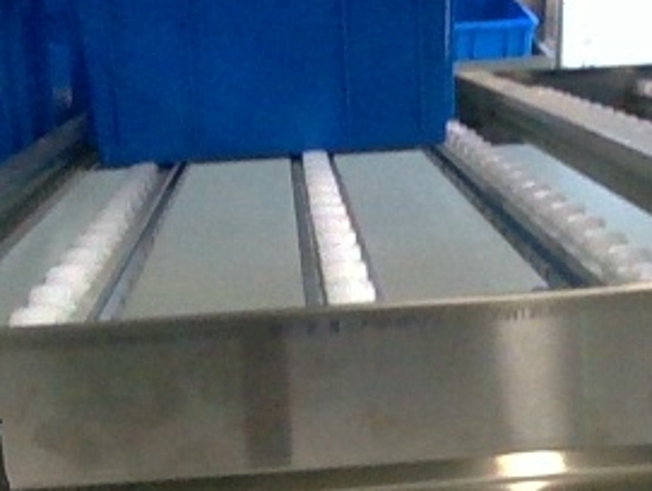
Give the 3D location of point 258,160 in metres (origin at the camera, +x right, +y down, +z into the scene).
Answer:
(-0.062, -0.079, 0.903)

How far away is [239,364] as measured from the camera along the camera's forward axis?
363 mm

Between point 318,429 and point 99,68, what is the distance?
0.543m

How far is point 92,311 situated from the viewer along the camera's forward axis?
49.0cm

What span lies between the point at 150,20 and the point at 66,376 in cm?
52.1

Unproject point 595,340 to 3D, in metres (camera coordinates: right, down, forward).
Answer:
(0.102, 0.036, 0.371)

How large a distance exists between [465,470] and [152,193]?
46.6cm

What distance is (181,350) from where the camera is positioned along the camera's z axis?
0.360 metres

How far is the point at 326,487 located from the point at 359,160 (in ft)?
1.703

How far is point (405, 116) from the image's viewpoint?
0.871 meters

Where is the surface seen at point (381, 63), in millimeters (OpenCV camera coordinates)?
(48, -157, 849)

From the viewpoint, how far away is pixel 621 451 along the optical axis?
1.280ft

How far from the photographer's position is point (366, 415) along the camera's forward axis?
1.225 feet

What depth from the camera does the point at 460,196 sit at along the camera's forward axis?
0.785 metres

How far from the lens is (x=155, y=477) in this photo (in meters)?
0.377

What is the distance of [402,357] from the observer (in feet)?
1.204
